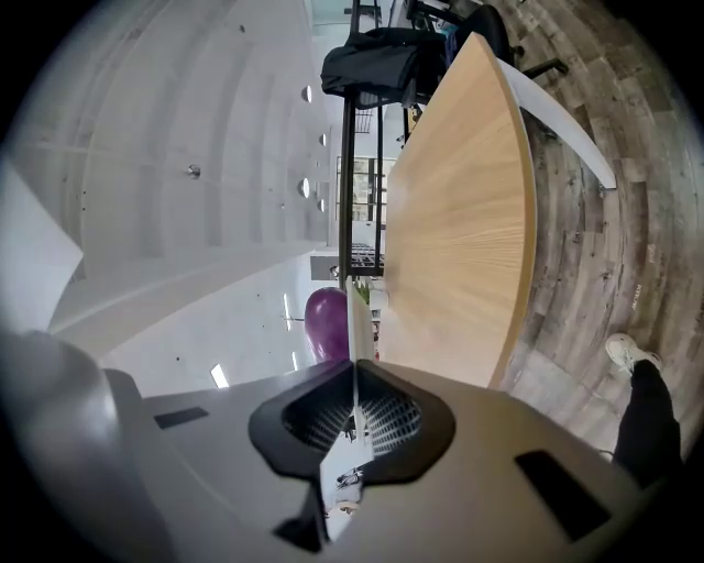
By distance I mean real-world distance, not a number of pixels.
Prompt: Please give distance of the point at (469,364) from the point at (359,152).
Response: 860 centimeters

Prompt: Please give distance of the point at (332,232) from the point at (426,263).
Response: 671 centimeters

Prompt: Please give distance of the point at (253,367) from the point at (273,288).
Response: 251 centimeters

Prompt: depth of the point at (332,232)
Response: 673 centimeters

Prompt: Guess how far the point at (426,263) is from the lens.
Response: 38 centimeters

